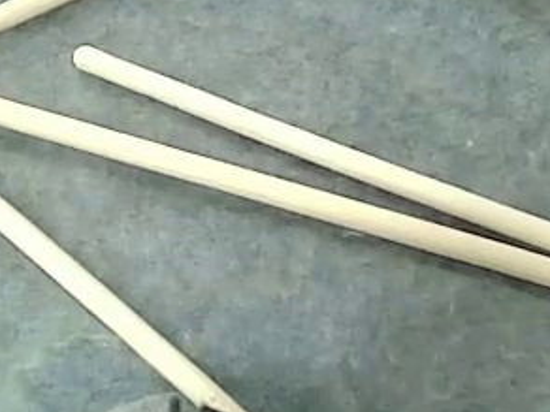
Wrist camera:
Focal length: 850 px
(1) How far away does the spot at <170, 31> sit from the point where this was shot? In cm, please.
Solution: Depth: 19.9 cm.
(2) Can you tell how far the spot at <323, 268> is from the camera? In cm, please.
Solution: 17.4 cm or so.
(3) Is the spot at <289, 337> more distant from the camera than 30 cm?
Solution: no
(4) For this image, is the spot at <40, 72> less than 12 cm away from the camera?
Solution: no
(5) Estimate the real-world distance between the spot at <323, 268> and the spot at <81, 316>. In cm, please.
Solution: 5.0 cm
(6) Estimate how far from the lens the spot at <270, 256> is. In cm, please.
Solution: The spot at <270, 256> sits about 17.4 cm away.
